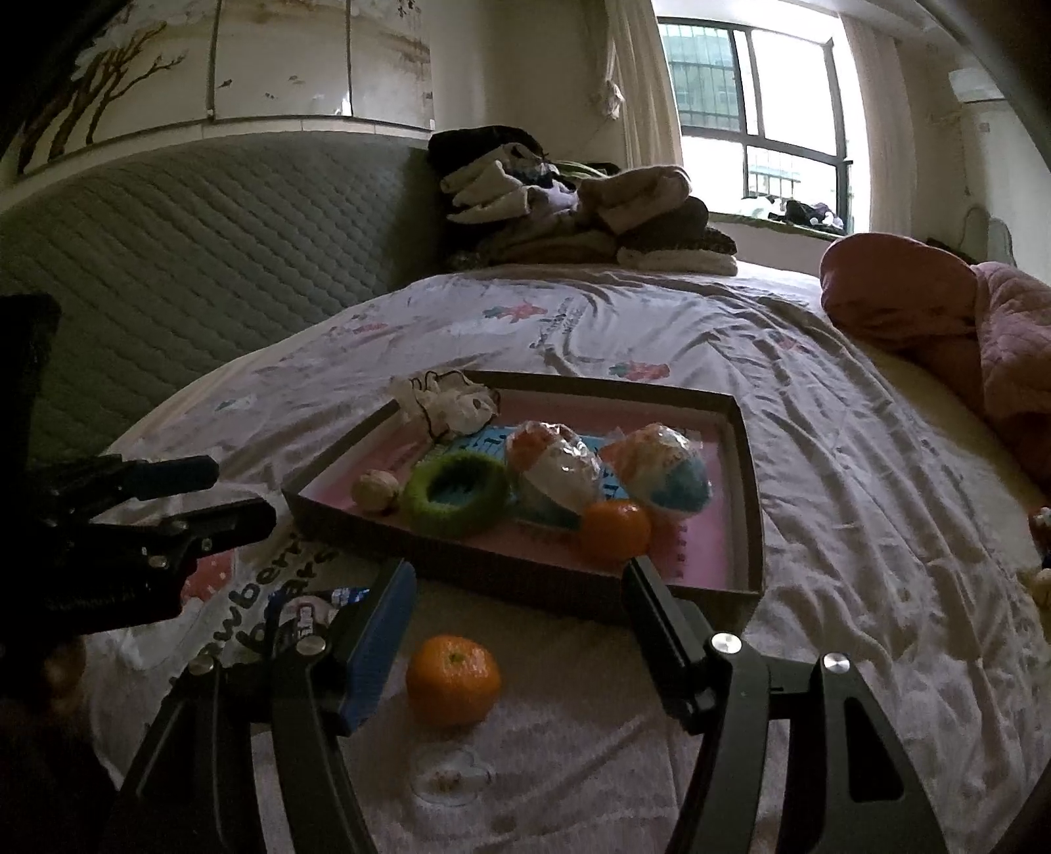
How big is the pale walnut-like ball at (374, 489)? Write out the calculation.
Real size ≈ 3.1 cm
Edge pixels: (366, 471), (386, 513)
Apparent size = √((386 - 366)² + (513 - 471)²) = 47 px
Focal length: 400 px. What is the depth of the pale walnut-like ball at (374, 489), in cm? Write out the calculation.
Depth = focal length · real size / apparent size = 400 · 3.1 / 47 = 26.4 cm
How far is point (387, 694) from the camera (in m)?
0.160
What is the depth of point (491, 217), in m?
1.174
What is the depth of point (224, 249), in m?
0.605
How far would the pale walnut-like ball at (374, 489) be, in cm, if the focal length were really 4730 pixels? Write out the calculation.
Depth = focal length · real size / apparent size = 4730 · 3.1 / 47 = 312.0 cm
